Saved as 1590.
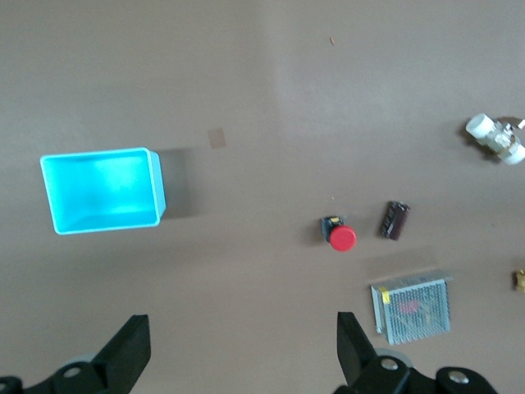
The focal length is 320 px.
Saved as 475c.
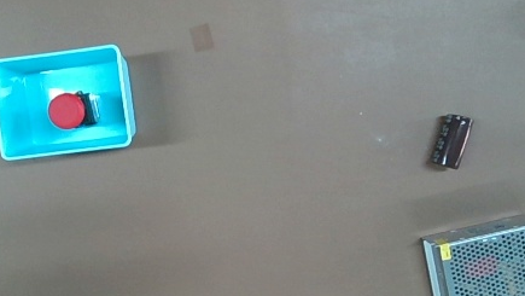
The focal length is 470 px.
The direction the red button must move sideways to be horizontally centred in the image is right.
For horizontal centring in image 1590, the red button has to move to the left.
